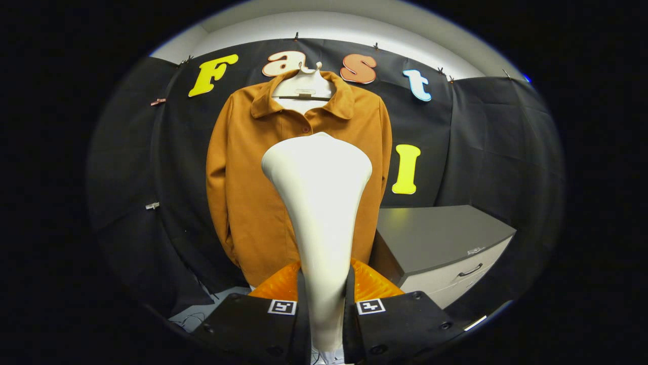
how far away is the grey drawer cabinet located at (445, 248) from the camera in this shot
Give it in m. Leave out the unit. 0.27
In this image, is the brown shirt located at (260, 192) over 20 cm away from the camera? Yes
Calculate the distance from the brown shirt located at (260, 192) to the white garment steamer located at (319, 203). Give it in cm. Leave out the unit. 25
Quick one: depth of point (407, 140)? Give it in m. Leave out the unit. 0.78
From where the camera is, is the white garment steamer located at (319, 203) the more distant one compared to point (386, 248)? No
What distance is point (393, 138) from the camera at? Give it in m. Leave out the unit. 0.76
